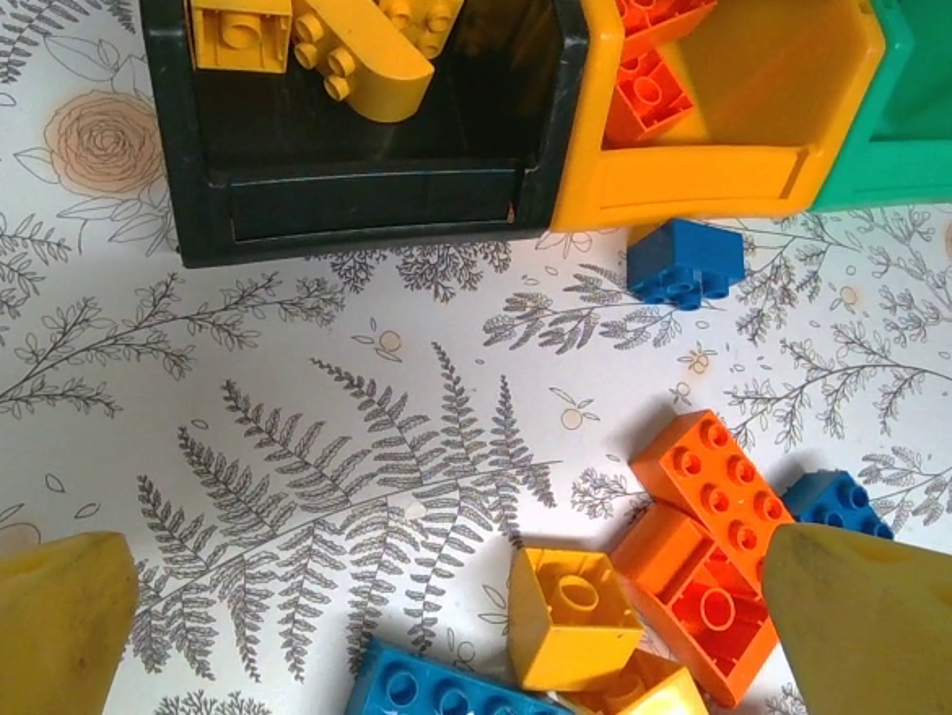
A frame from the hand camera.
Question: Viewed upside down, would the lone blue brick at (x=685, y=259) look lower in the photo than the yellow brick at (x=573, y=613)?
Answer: yes

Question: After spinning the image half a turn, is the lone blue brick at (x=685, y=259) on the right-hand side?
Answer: no

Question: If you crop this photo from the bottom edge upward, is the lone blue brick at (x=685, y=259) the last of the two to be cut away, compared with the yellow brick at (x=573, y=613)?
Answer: yes

